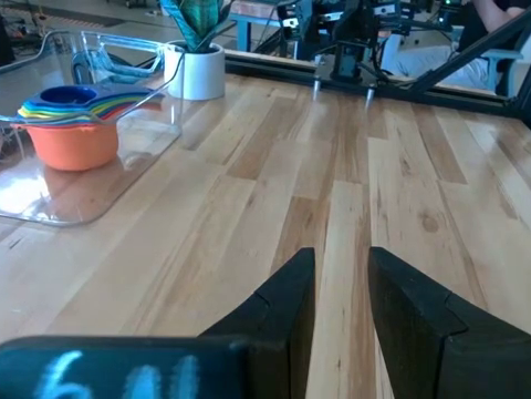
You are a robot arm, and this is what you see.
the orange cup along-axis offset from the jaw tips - 0.263 m
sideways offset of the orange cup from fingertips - 0.254 m left
